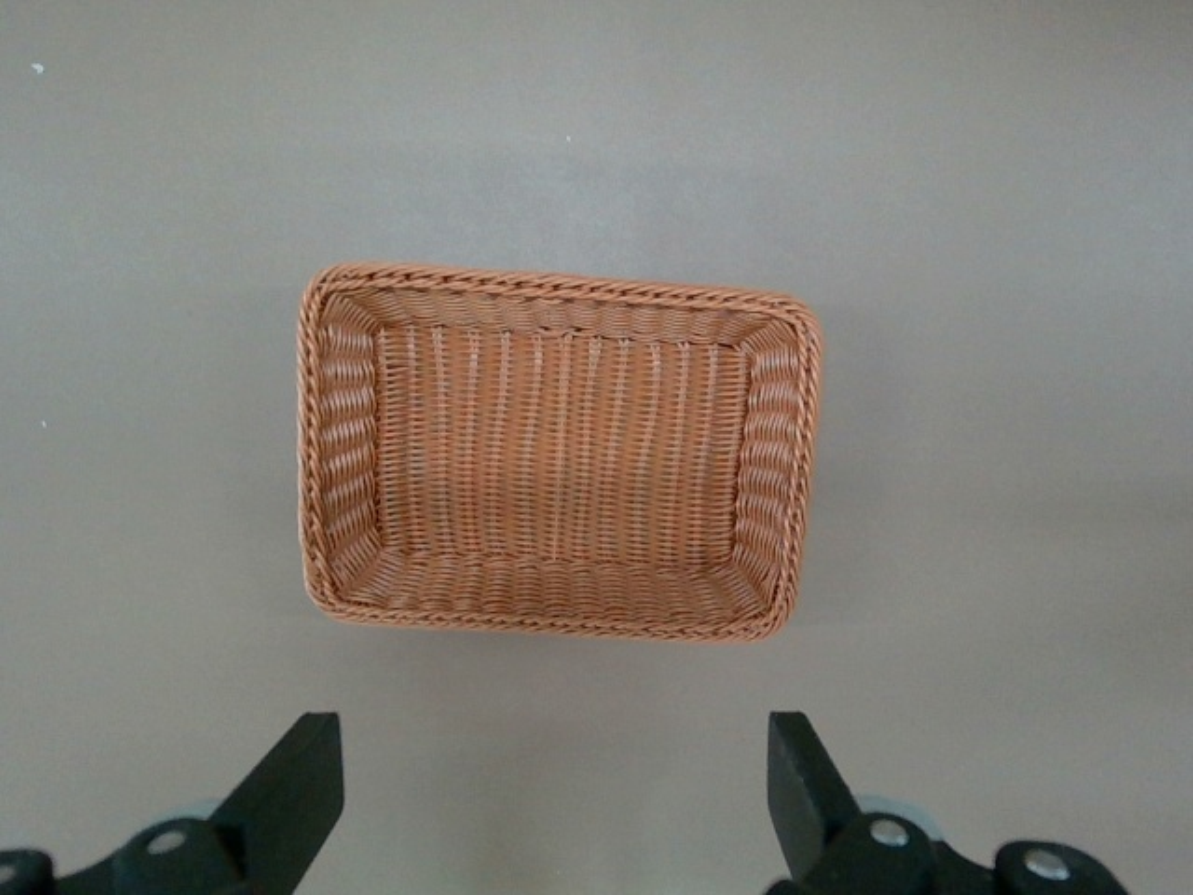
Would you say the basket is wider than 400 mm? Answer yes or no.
no
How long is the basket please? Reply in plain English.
The longest measurement of the basket is around 338 mm.
